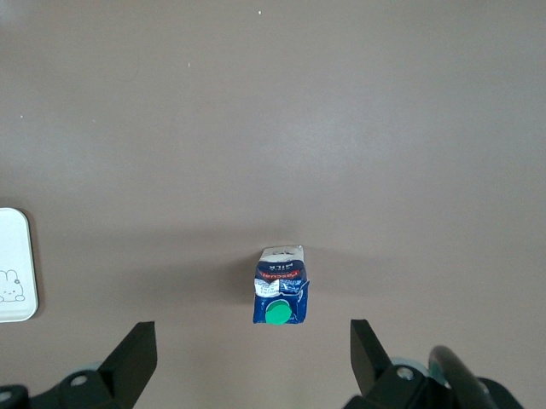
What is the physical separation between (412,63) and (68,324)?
0.816 meters

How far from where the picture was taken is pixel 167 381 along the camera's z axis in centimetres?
65.1

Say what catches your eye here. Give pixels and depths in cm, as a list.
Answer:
- milk (279, 296): 42.7 cm
- tray (13, 265): 62.5 cm

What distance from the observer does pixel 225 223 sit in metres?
0.619

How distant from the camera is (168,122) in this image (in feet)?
1.979

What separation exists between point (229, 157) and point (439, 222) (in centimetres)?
40.9

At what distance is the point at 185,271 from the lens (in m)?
0.629

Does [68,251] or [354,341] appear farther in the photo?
[68,251]

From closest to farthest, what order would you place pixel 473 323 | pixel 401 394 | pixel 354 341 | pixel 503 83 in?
pixel 401 394 < pixel 354 341 < pixel 503 83 < pixel 473 323

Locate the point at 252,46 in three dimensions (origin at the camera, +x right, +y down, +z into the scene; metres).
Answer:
(-0.041, -0.286, 0.588)

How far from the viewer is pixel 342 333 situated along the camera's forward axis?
63.6 centimetres

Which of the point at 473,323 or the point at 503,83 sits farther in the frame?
the point at 473,323

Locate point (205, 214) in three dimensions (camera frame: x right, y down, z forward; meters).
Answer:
(-0.131, 0.016, 0.618)

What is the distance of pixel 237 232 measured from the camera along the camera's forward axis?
0.620 metres

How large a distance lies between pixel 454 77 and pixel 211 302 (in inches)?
24.08

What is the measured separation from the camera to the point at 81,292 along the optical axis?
63.6 cm

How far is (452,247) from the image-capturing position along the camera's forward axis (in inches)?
24.31

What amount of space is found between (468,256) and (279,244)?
1.177 feet
